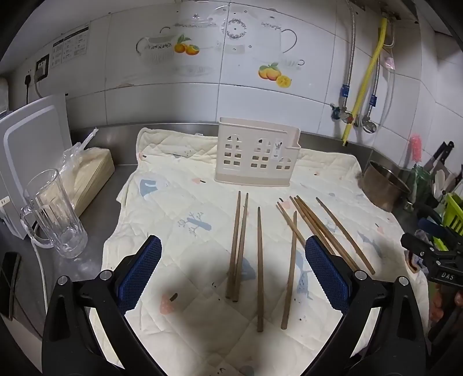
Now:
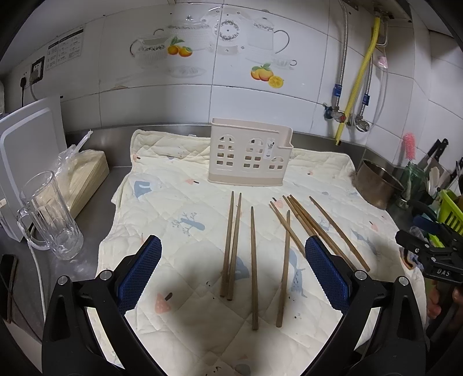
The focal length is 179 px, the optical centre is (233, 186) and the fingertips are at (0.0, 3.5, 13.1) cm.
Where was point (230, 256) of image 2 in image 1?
[237, 257]
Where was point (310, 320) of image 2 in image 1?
[316, 322]
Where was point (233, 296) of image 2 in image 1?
[239, 297]
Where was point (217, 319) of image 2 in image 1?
[223, 320]
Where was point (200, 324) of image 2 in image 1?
[205, 325]
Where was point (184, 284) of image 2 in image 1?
[190, 285]
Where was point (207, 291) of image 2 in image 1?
[213, 292]
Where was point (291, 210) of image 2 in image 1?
[298, 211]
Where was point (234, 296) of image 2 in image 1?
[239, 298]
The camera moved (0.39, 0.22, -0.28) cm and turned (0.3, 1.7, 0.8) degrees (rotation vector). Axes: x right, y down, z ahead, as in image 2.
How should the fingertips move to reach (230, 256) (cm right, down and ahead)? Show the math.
In image 1: (237, 257)
Lens distortion: small
Corrected for the turn = (237, 257) rotated by (-0.3, -1.7, -0.8) degrees = (233, 258)
Disparity in x = 233 - 230 = 3 px, too small to triangulate
Depth ~ 25.9 cm
Right of the camera ~ -0.4 cm
Down from the camera ~ 10.6 cm
From the fingertips = (right, down, depth) - fingertips = (-0.4, 10.6, 25.9) - (0.0, 3.5, 13.1) = (-0.4, 7.1, 12.8) cm
Is that point where the fingertips would close? no
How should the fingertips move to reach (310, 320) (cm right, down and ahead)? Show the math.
In image 1: (316, 322)
Lens distortion: too large to triangulate
Depth ~ 17.1 cm
Right of the camera ~ 10.3 cm
Down from the camera ~ 17.7 cm
From the fingertips = (right, down, depth) - fingertips = (10.3, 17.7, 17.1) - (0.0, 3.5, 13.1) = (10.3, 14.2, 4.0) cm
Is that point where the fingertips would close? no
